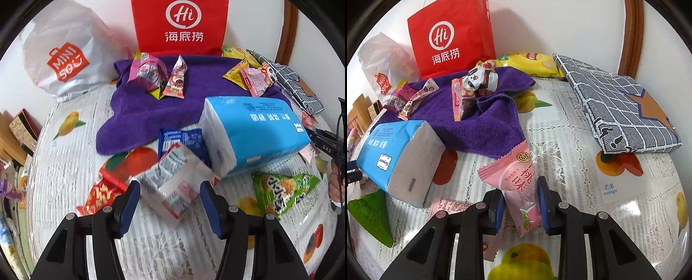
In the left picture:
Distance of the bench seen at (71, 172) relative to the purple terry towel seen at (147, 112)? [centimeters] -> 14.2 centimeters
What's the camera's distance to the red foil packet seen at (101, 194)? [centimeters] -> 11.8 centimeters
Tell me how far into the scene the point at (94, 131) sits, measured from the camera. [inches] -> 7.5 inches
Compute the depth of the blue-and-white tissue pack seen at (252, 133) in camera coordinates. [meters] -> 0.109 meters
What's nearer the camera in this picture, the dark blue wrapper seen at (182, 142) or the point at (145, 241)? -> The point at (145, 241)
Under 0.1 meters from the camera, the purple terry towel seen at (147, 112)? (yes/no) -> No
